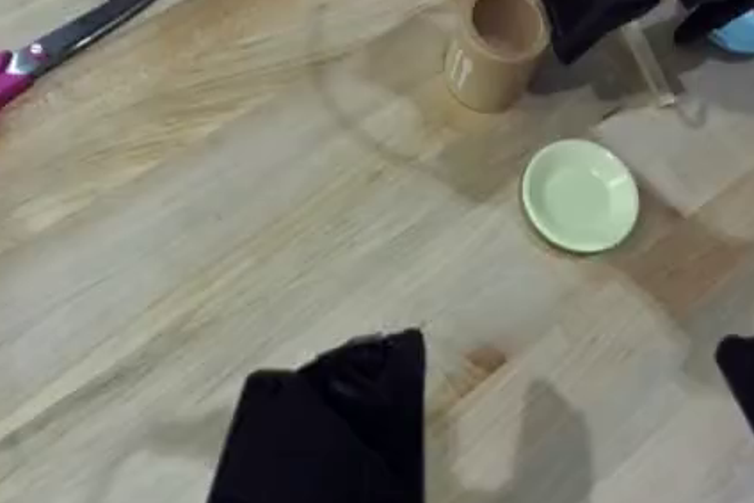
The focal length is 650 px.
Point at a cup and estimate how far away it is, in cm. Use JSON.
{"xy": [497, 47], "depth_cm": 41.1}
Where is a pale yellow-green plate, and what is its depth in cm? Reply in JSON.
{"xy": [580, 189], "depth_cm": 43.4}
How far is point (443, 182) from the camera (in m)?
0.42
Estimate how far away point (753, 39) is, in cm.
48.1
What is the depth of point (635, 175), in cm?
44.8
